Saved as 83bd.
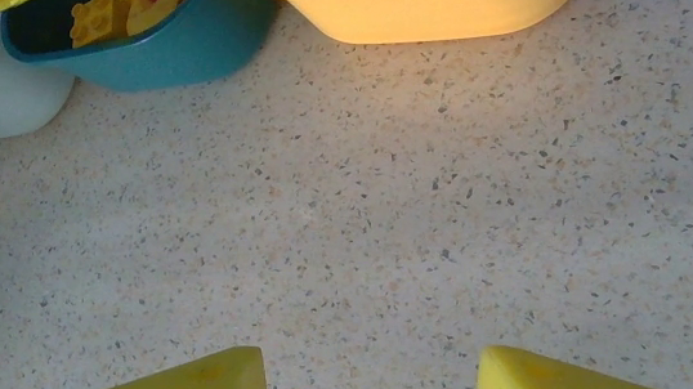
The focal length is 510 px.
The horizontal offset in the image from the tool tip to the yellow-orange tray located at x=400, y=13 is 14 millimetres right.
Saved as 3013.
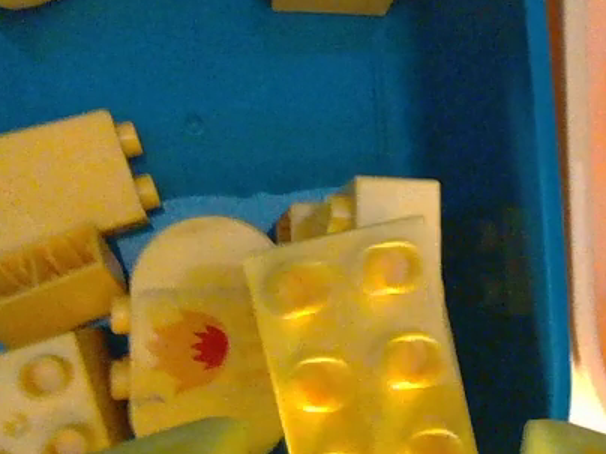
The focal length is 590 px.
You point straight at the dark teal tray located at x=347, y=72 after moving 13 millimetres left and 33 millimetres up.
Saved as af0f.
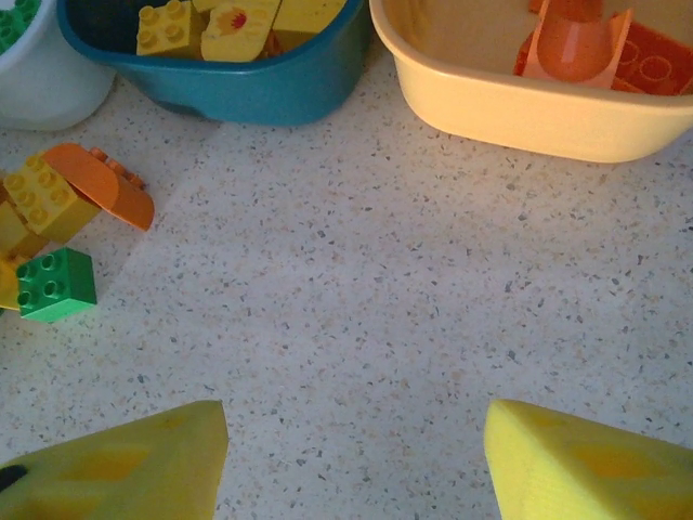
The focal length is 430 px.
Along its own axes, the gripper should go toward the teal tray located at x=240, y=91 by 54 millimetres left and 57 millimetres up.
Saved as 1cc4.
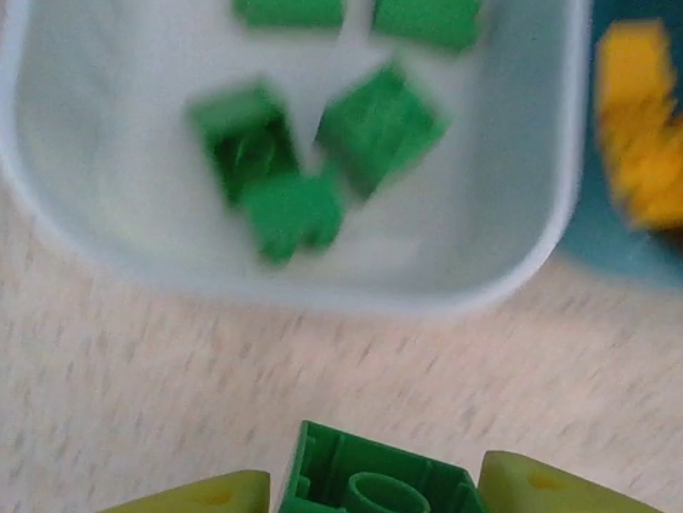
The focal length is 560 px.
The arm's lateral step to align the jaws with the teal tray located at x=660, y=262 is 94 millimetres right.
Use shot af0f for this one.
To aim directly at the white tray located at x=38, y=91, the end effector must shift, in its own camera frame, up.
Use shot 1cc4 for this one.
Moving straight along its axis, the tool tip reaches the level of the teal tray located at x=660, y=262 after 97 millimetres.
